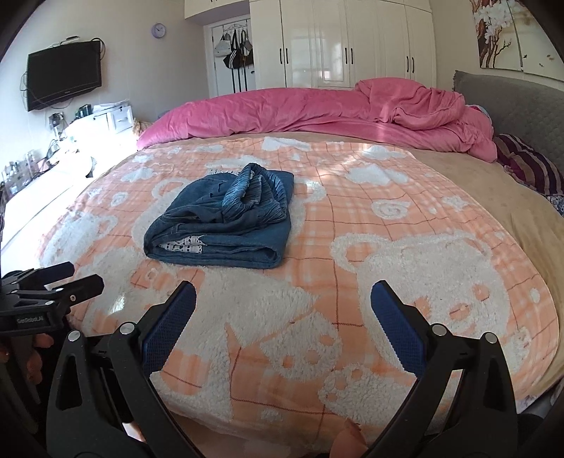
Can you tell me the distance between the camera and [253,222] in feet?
0.85

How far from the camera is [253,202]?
0.27 m

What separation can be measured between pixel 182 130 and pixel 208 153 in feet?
1.37

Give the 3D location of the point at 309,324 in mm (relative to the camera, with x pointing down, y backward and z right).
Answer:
(84, -169, 24)

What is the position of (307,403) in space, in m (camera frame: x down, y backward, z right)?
(0.134, -0.121, 0.019)

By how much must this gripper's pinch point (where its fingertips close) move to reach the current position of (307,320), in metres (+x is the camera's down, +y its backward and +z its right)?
(0.046, -0.043, 0.021)

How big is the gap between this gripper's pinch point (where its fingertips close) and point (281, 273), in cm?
9.4

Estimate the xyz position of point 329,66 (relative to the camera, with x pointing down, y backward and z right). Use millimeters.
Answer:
(-1940, -2097, 584)

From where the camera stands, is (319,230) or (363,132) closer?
(319,230)

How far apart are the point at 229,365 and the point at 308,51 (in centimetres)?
294.0

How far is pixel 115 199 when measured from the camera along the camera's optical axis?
421 millimetres

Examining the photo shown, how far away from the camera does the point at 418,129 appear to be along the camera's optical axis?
64.5 cm

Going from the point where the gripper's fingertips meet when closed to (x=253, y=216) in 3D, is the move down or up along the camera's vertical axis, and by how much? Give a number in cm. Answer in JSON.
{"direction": "up", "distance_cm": 4.7}

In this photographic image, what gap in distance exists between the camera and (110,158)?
3.988 feet

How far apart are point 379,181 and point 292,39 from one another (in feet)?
8.81

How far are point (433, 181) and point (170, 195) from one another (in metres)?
0.58

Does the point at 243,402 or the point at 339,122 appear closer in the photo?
the point at 243,402

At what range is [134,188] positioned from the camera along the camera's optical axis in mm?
458

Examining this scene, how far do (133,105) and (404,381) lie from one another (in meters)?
2.63

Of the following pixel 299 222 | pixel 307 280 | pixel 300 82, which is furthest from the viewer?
pixel 300 82

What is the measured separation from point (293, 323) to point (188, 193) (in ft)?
0.83

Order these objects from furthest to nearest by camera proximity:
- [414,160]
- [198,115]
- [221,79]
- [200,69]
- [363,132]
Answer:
[221,79], [200,69], [198,115], [363,132], [414,160]

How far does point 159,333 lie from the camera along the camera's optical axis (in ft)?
0.22

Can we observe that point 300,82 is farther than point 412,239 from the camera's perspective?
Yes

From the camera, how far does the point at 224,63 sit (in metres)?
2.70

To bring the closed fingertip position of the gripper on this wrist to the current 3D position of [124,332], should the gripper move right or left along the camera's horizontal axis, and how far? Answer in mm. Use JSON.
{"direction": "left", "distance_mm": 59}

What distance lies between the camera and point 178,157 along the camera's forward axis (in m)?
0.63
